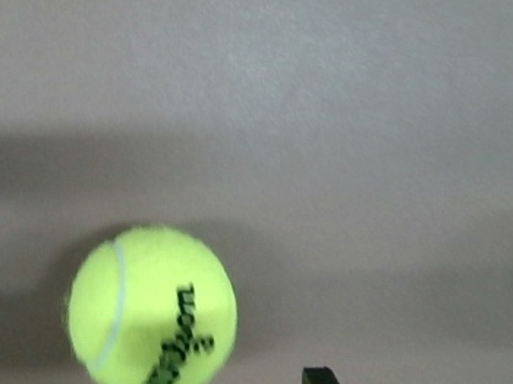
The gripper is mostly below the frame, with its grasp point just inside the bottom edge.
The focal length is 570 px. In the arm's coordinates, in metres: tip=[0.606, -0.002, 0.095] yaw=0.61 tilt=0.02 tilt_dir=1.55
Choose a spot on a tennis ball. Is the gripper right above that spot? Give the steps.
Tennis ball: pixel (151, 320)
Where the gripper would land: (140, 340)
Offset right in the picture ~ 0.005 m
Offset up in the picture ~ 0.007 m
Picture right, in the arm's axes = (cos(yaw), sin(yaw)) = (cos(0.61), sin(0.61)) = (0.820, 0.573)
Picture up, in the arm's axes = (-sin(yaw), cos(yaw)) = (-0.573, 0.820)
Move = offset right * picture right + offset up * picture up = 0.005 * (0.820, 0.573) + 0.007 * (-0.573, 0.820) = (0.000, 0.009) m
New position = tip + move = (0.606, -0.002) + (0.000, 0.009) = (0.606, 0.007) m
Distance to move = sqrt(0.000**2 + 0.009**2) = 0.009 m
Lined up (within 0.02 m)? 0.009 < 0.02, so yes
